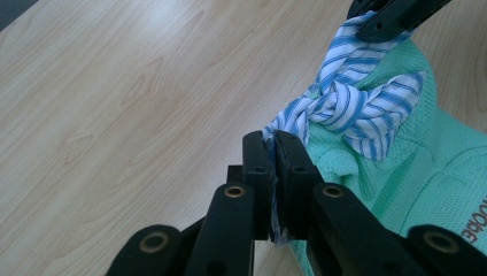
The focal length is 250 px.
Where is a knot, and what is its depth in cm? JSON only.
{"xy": [345, 106], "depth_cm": 10.0}
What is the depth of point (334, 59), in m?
0.109
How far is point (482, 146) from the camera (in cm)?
18.9
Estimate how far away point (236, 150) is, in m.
0.205
